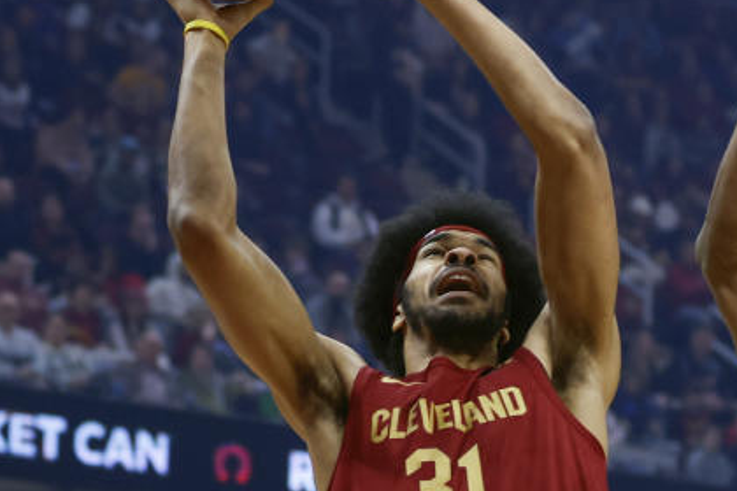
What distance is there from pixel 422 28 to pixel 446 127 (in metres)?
1.45

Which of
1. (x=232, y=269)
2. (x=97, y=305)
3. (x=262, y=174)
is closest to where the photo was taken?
(x=232, y=269)

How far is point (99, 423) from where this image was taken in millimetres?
14885

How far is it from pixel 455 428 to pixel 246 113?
15.3m

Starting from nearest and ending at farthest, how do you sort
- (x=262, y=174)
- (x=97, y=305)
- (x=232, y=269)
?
(x=232, y=269)
(x=97, y=305)
(x=262, y=174)

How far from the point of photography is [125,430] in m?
15.0

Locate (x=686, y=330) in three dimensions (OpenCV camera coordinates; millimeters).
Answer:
(2635, 701, 19360)

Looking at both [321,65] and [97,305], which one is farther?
[321,65]

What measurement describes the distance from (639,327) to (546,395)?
48.7 feet

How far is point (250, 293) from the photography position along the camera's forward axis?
14.1 ft

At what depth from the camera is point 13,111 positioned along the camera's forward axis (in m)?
17.5

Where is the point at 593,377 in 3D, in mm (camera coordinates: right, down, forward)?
(418, 245, 4345)

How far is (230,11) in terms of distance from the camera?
4.76m

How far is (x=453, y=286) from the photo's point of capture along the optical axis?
14.3 feet

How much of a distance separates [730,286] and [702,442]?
1226 centimetres

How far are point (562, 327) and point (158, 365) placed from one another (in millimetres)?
11143

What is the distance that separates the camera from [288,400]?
4390mm

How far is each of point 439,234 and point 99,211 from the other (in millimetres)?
12649

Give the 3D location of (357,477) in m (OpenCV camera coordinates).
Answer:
(-0.02, 0.42, 4.26)

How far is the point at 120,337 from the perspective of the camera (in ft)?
51.4

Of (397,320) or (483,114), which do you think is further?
(483,114)

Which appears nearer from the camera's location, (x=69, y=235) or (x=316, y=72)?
(x=69, y=235)

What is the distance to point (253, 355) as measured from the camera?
4387 millimetres
